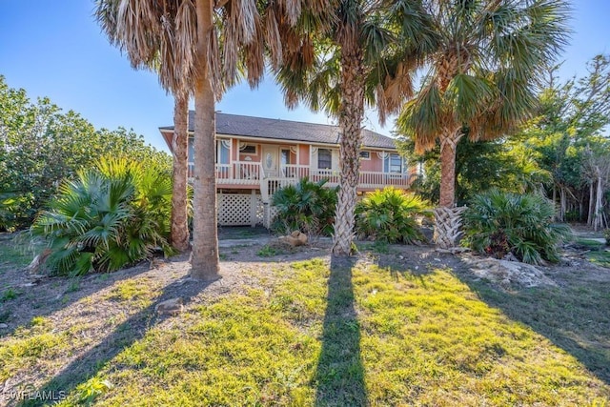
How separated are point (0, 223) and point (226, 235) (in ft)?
28.8

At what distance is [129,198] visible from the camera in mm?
6129

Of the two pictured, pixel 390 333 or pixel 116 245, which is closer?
pixel 390 333

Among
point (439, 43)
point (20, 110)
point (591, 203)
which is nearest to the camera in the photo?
point (439, 43)

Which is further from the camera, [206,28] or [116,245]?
[116,245]

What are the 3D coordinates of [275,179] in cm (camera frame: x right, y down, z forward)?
(-142, -116, 1402)

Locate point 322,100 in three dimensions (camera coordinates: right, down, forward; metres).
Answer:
(0.53, -3.10, 8.64)

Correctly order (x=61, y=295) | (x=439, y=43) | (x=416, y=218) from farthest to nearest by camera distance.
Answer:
(x=416, y=218)
(x=439, y=43)
(x=61, y=295)

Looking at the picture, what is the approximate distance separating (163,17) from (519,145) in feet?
53.2

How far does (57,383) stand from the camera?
269 cm

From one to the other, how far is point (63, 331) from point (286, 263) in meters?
3.94

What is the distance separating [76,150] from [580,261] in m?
19.1

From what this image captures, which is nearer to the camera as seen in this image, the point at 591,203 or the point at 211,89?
the point at 211,89

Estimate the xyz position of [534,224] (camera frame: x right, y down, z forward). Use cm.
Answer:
(588, 54, 736)

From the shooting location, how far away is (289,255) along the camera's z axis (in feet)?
24.3

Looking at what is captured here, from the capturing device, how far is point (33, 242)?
6.38m

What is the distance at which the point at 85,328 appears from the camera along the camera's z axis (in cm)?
364

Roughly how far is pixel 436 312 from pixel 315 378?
2363 millimetres

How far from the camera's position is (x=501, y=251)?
7375 millimetres

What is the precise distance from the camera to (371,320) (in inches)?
156

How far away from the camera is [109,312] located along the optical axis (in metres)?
4.04

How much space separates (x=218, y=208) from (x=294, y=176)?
13.9 ft

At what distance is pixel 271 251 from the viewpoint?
7.86 m
